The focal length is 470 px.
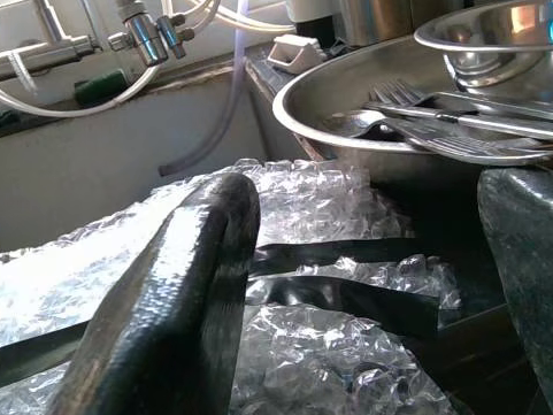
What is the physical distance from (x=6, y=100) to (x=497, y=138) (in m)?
0.522

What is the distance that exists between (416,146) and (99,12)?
0.509 m

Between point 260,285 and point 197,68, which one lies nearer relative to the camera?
point 260,285

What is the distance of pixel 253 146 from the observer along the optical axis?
1.897ft

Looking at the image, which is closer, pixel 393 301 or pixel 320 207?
pixel 393 301

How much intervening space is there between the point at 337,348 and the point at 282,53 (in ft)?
1.249

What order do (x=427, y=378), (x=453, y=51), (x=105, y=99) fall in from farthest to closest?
(x=105, y=99)
(x=453, y=51)
(x=427, y=378)

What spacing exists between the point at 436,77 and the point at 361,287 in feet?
0.625

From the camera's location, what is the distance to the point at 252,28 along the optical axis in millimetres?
502

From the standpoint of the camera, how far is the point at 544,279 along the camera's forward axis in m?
0.074

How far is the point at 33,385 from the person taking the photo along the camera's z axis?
4.06 inches

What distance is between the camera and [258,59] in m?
0.477

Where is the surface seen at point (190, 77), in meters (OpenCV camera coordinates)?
(-0.103, -0.156, 0.541)

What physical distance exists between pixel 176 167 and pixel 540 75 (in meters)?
0.470

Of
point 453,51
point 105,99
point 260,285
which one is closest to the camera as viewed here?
point 260,285

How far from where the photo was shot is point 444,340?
10.2 cm

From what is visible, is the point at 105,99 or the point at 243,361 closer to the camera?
the point at 243,361

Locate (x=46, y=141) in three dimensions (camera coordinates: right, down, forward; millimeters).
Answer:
(-269, -78, 540)

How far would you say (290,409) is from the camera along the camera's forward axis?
9.2 centimetres

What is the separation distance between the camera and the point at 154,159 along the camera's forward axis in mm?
570

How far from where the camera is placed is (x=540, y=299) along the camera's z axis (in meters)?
0.075

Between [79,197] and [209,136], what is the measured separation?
0.583ft

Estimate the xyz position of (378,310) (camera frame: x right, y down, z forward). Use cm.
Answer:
(2.4, 2.4, 10.8)
